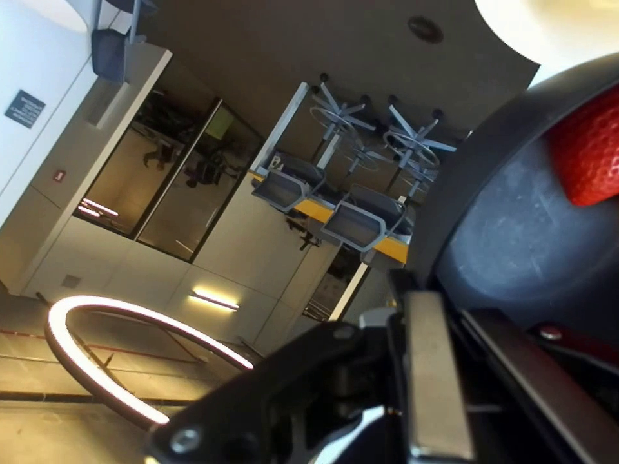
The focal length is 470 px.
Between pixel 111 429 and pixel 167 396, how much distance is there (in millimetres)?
967

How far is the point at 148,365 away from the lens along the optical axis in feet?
16.670

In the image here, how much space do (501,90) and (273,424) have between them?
9.839 ft

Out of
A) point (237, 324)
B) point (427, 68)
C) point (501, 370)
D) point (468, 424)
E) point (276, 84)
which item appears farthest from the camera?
point (237, 324)

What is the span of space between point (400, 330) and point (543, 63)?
11.47 inches

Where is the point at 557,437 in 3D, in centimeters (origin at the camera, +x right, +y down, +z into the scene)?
(4.3, 3.6, 8.0)

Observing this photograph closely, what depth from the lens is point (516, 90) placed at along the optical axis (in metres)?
2.649

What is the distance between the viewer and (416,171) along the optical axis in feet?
13.418

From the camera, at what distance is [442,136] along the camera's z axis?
3.674 m

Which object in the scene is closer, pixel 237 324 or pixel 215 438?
pixel 215 438

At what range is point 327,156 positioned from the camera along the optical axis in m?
4.498

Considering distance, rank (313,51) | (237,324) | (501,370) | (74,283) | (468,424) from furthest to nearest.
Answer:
1. (237,324)
2. (74,283)
3. (313,51)
4. (501,370)
5. (468,424)

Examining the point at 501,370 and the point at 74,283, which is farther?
the point at 74,283

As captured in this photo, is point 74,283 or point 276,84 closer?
point 276,84

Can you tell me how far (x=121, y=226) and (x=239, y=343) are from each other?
2628 millimetres

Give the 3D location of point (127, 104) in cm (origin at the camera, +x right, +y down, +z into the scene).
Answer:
(-200.7, -140.8, 530.5)

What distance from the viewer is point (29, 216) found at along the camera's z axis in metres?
5.233

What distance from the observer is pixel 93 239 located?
221.66 inches

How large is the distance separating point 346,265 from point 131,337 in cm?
336.1

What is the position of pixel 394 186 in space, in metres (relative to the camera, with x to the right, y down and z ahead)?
(0.836, -0.445, 4.595)

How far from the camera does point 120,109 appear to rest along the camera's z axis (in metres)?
5.286

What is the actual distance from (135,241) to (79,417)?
9.139ft

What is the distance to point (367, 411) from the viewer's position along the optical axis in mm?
128
